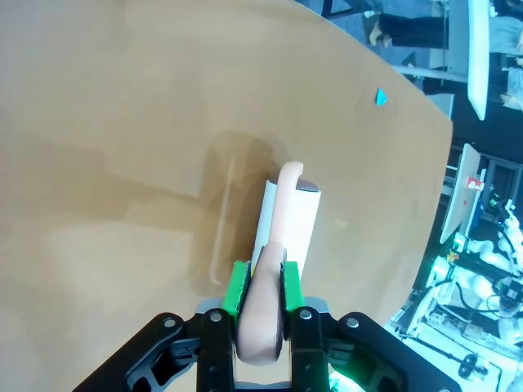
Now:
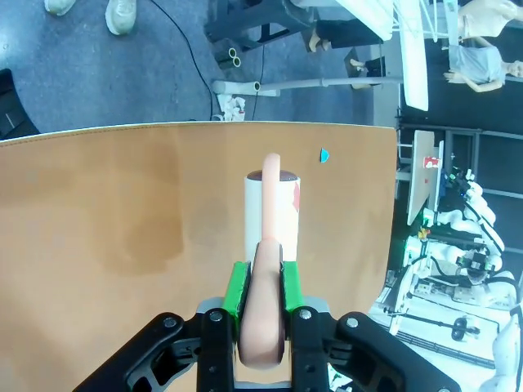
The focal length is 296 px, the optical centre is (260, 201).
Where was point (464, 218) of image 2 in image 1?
[496, 250]
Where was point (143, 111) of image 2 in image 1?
hidden
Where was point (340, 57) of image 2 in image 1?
[399, 57]
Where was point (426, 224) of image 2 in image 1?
[456, 248]
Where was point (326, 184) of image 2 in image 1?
[377, 137]
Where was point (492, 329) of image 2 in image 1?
[495, 374]
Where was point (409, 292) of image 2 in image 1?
[424, 316]
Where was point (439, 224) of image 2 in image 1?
[468, 251]
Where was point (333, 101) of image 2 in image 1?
hidden
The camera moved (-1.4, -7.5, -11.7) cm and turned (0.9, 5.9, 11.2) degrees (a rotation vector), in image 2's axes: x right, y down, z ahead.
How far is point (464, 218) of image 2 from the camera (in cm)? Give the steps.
Same point in image 1: (496, 250)
Lens distortion: too large to triangulate
Depth ≈ 215.5 cm
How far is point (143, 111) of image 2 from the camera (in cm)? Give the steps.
Same point in image 1: hidden, so can't triangulate
Depth ≈ 103.6 cm
